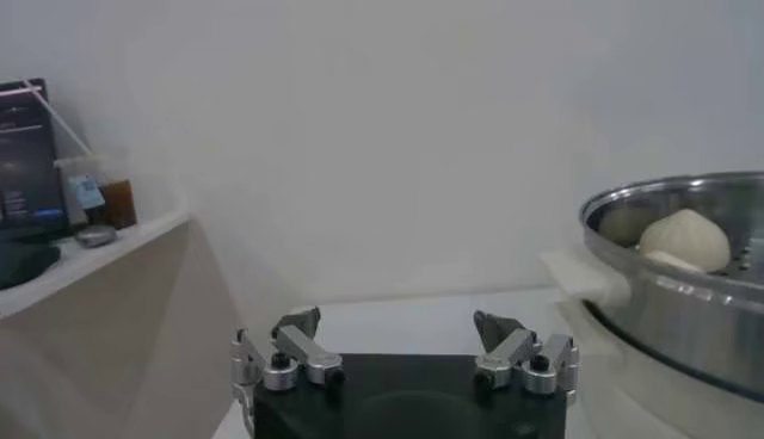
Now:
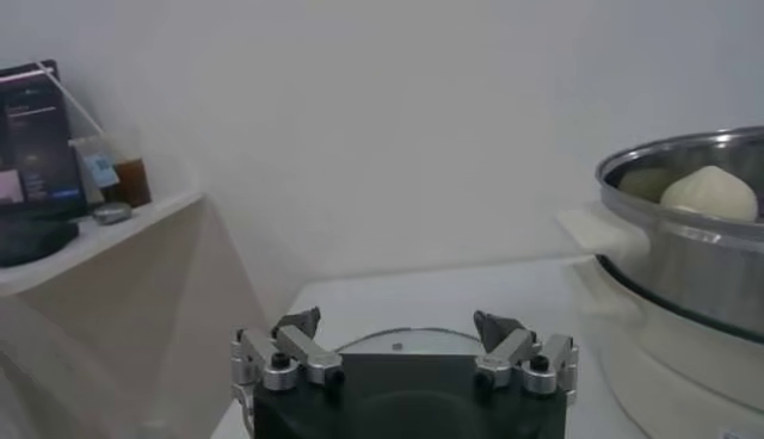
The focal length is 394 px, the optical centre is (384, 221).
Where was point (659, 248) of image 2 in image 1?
[639, 295]
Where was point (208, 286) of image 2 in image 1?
[191, 309]
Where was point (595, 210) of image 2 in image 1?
[579, 252]
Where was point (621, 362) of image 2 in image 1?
[603, 400]
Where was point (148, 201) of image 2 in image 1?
[133, 222]
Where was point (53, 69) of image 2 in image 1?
[40, 88]
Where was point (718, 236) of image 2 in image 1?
[691, 288]
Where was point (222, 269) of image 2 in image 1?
[206, 291]
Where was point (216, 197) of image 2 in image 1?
[203, 218]
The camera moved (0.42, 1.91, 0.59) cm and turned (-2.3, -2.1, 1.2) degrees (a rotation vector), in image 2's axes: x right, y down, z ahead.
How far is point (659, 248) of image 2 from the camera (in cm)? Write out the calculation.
Same point in image 1: (639, 295)
Lens distortion: small
Without the rotation = (639, 295) rotated by (2.3, 2.1, -1.2) degrees = (660, 275)
Shift in y = 275 - 248 = 27 px
Pixels from centre = 275 - 221 = 54 px
Depth = (focal length * move down - pixels from centre * move ahead) / shift = (394 * 1.91 - 54 * 0.59) / 27 = (752.54 - 31.86) / 27 = 720.68 / 27 = 26.7 cm
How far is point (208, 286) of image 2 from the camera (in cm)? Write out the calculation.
Same point in image 1: (191, 309)
Lens distortion: small
Without the rotation = (191, 309) rotated by (2.3, 2.1, -1.2) degrees = (212, 295)
Shift in y = 295 - 286 = 9 px, too small to triangulate
Depth ≈ 81.5 cm
